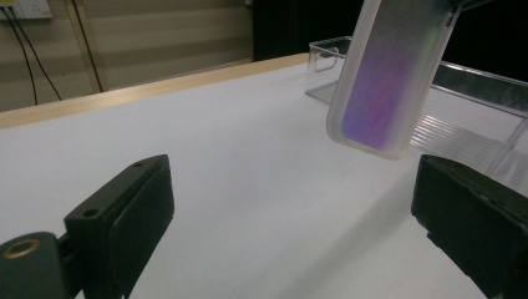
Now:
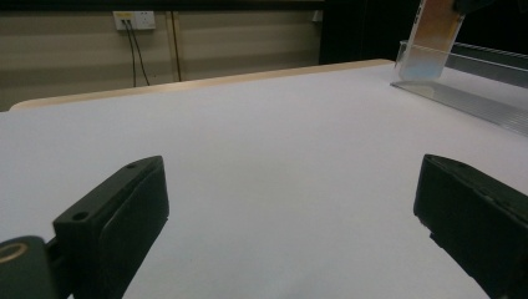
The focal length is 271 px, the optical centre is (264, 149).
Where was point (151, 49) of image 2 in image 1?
[50, 42]
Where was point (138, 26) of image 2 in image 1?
[27, 15]
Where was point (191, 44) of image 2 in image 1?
[103, 35]
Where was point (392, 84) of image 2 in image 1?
[307, 92]
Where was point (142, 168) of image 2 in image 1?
on the gripper
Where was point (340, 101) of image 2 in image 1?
[239, 123]
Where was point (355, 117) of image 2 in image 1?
[251, 149]
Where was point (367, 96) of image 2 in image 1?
[274, 112]
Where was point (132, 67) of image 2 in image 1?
[26, 66]
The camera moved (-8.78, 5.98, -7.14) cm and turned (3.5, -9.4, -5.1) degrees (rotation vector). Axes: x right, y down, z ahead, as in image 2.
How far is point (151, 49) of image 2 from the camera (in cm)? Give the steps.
Match in image 1: (50, 42)
Lens distortion: small
Corrected for the turn = (50, 42) rotated by (-3.5, 9.4, 5.1) degrees = (126, 56)
Parallax in x = 126 - 151 = -25 px
Pixels from centre = 126 - 264 = -138 px
Depth = (focal length * move right - pixels from centre * move ahead) / parallax = (271 * (-8.78) - (-138) * (-7.14)) / (-25) = (-2379.38 - 985.32) / (-25) = -3364.7 / (-25) = 134.6 cm
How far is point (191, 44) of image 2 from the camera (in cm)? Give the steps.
Match in image 1: (103, 35)
Lens distortion: small
Corrected for the turn = (103, 35) rotated by (-3.5, 9.4, 5.1) degrees = (170, 51)
Parallax in x = 170 - 191 = -21 px
Pixels from centre = 170 - 264 = -94 px
Depth = (focal length * move right - pixels from centre * move ahead) / parallax = (271 * (-8.78) - (-94) * (-7.14)) / (-21) = (-2379.38 - 671.16) / (-21) = -3050.54 / (-21) = 145.3 cm
